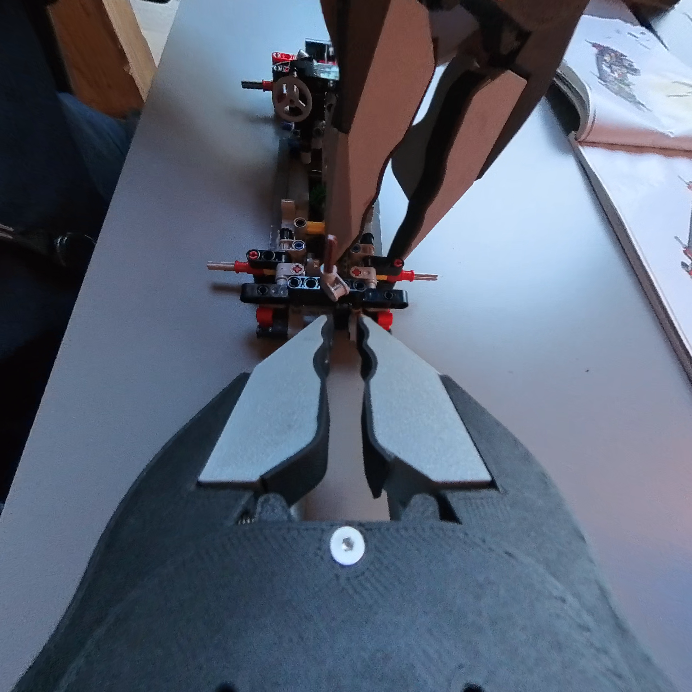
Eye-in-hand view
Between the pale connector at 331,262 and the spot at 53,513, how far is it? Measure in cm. 16.4
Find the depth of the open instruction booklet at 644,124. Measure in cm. 27.3
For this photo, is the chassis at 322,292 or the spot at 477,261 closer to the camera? chassis at 322,292
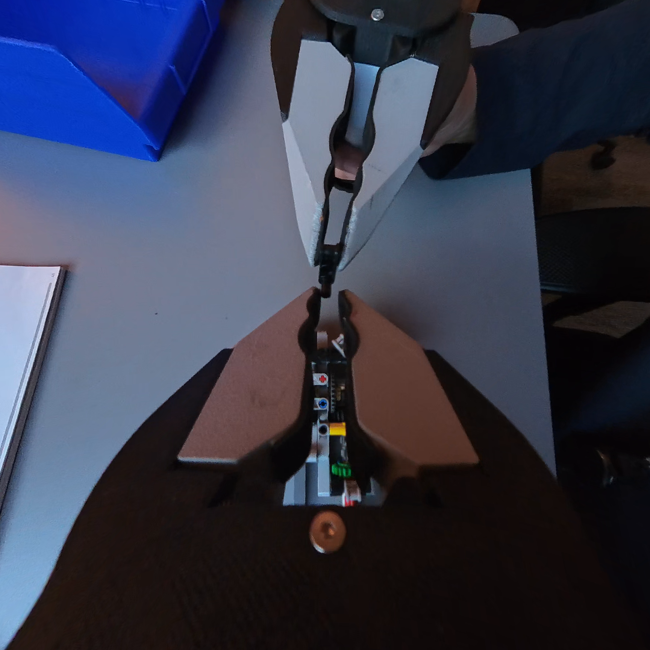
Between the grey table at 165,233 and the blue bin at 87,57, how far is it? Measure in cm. 22.0
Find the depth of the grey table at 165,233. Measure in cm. 26.1
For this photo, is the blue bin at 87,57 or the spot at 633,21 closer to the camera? spot at 633,21
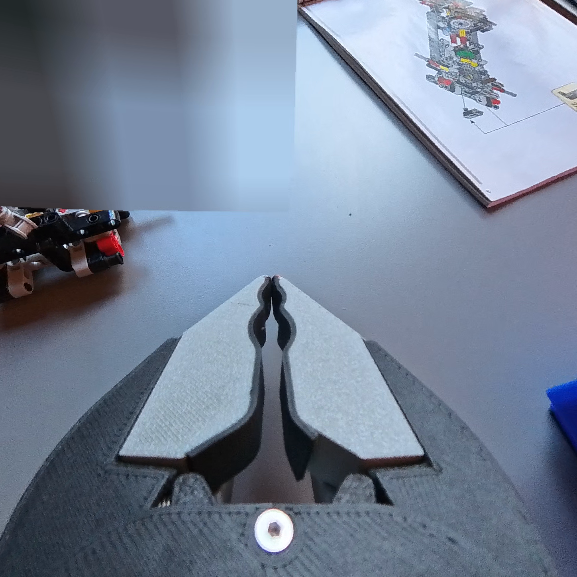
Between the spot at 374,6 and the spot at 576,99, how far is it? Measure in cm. 18.5
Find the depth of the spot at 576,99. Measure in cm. 26.0
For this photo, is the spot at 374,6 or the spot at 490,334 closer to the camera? spot at 490,334
